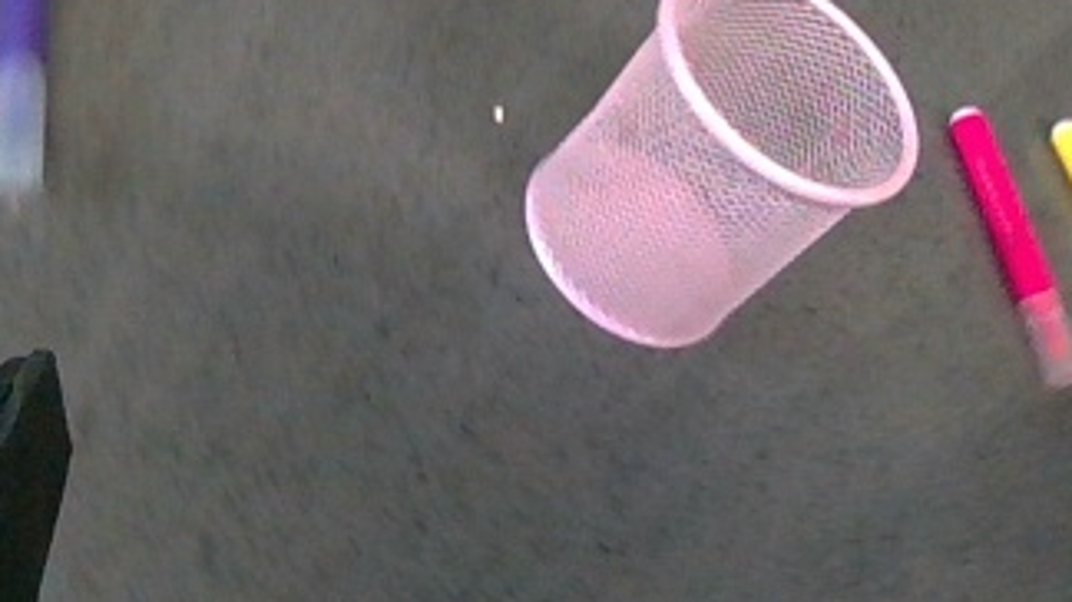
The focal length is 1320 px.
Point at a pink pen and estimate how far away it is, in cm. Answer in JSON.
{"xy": [1017, 249], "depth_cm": 55.4}
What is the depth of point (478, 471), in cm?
37.6
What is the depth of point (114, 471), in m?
0.324
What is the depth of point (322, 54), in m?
0.445
